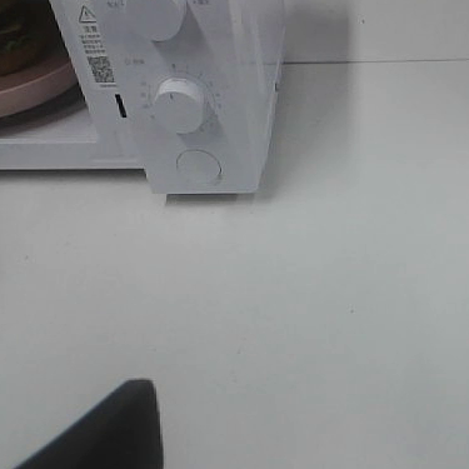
The timer knob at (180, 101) is out of line with the gripper, and to fix that it must be moved in the image to the right.
For it to be horizontally centred in the picture, the microwave at (153, 79) would have to travel to the right.
